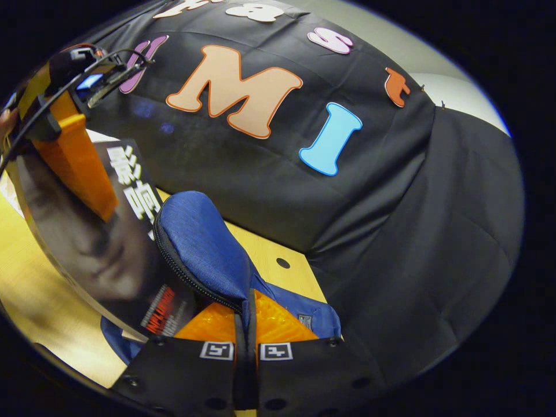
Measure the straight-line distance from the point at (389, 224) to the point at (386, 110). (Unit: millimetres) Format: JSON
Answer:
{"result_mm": 552}
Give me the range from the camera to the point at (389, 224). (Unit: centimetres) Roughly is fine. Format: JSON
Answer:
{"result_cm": 72}
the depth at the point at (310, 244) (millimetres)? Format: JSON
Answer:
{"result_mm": 745}
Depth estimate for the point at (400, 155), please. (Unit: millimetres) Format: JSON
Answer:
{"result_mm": 645}
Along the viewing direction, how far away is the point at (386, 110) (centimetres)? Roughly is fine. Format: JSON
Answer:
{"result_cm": 57}
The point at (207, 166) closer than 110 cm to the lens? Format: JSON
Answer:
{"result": true}
